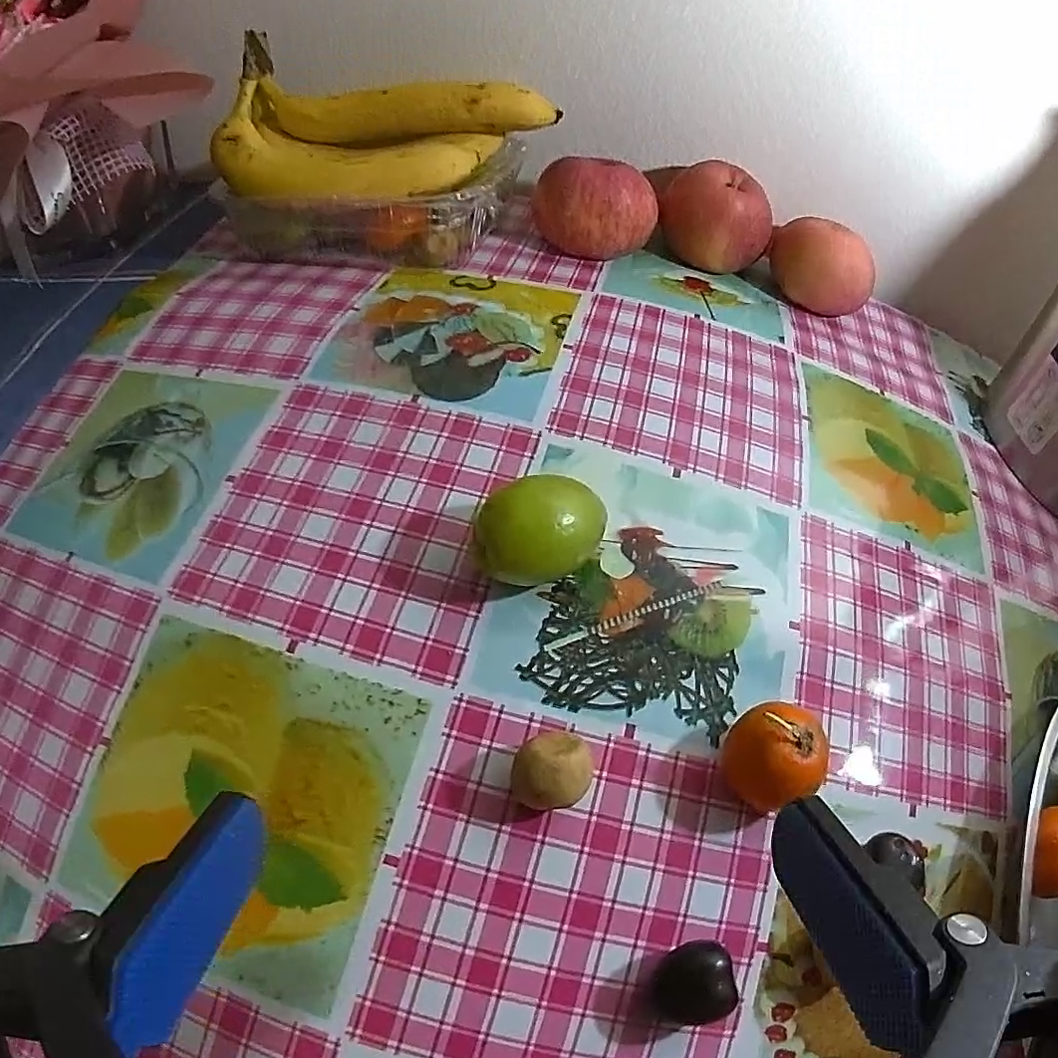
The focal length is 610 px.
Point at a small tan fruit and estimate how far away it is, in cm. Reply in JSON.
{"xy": [551, 770], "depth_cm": 17.8}
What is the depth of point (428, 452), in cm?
25.7
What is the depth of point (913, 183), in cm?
27.8
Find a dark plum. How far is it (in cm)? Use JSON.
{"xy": [693, 979], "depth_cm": 15.2}
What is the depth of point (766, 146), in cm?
30.0
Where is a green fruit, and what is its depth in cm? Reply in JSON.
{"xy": [541, 526], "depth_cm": 20.3}
